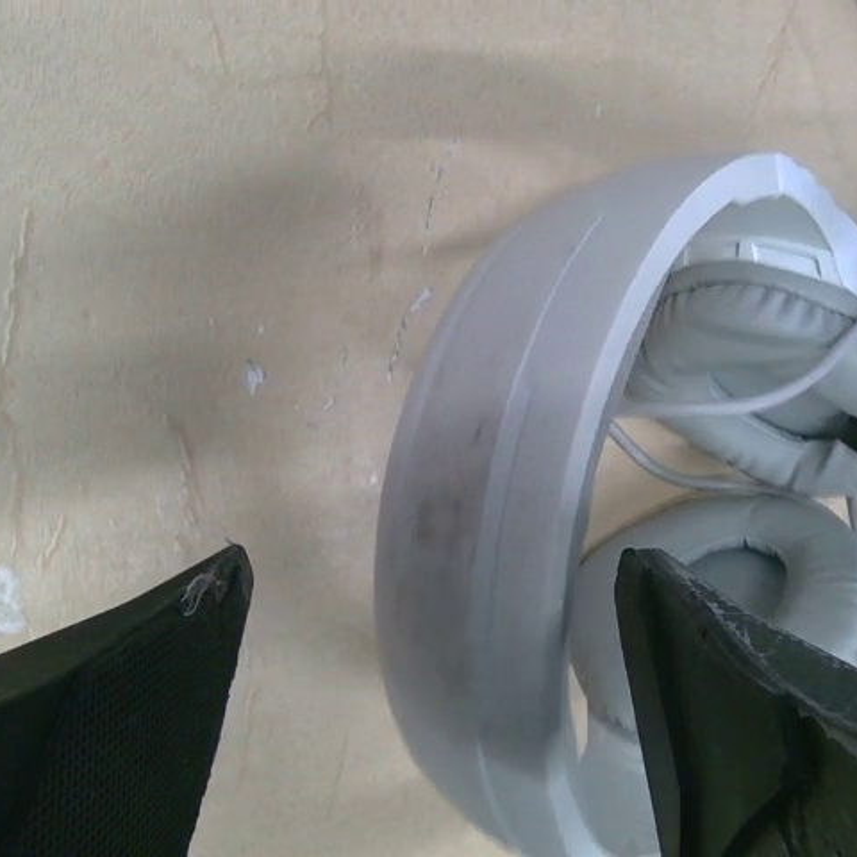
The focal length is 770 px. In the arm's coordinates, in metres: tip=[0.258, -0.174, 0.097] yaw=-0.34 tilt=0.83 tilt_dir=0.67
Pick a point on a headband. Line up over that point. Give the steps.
Headband: at (472, 465)
Going straight down, the gripper lands at: (450, 565)
Gap right in the picture ≈ -0.001 m
Gap up in the picture ≈ 0.021 m
Picture right, in the arm's axes = (cos(yaw), sin(yaw)) = (cos(-0.34), sin(-0.34)) = (0.943, -0.333)
Picture up, in the arm's axes = (-sin(yaw), cos(yaw)) = (0.333, 0.943)
Move = gap right × picture right + gap up × picture up = -0.001 × (0.943, -0.333) + 0.021 × (0.333, 0.943) = (0.006, 0.020) m
Goal = tip + move = (0.258, -0.174) + (0.006, 0.020) = (0.264, -0.154) m
Length of the move = √(0.006² + 0.020²) = 0.021 m
Lined up already (within 0.02 m)? 0.021 ≥ 0.02, so no
